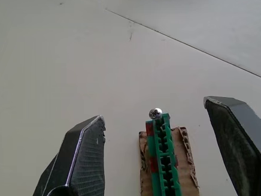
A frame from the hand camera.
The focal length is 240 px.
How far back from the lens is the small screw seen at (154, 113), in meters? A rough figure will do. I'd say 0.13 meters.
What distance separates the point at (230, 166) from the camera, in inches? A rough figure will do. Close to 3 inches.
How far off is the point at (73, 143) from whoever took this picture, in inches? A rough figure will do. Looks like 3 inches.
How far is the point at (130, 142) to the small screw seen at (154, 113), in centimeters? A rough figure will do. Somewhere around 3 centimeters.
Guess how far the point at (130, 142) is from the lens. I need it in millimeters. Maybe 148 millimeters.
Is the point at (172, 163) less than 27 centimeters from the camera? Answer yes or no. yes
